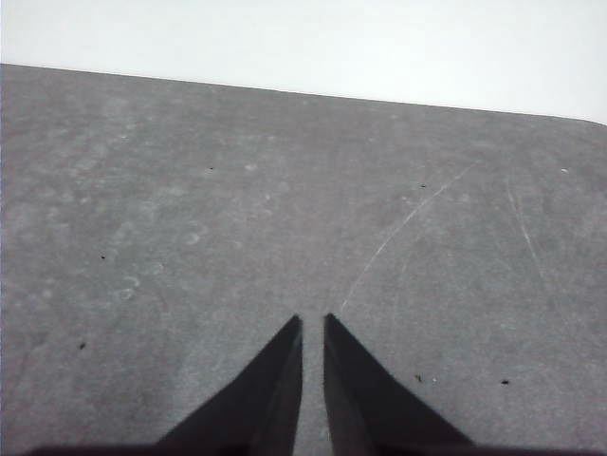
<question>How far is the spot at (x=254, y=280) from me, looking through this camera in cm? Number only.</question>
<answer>31.3</answer>
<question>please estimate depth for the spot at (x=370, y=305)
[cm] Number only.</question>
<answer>30.3</answer>
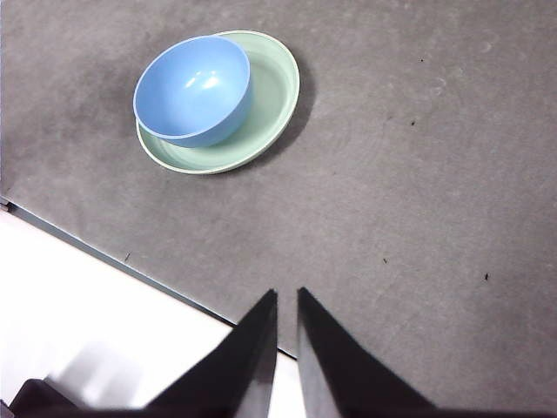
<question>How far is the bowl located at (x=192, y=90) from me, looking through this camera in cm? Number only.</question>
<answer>47.0</answer>
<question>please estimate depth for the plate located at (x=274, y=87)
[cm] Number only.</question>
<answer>45.9</answer>
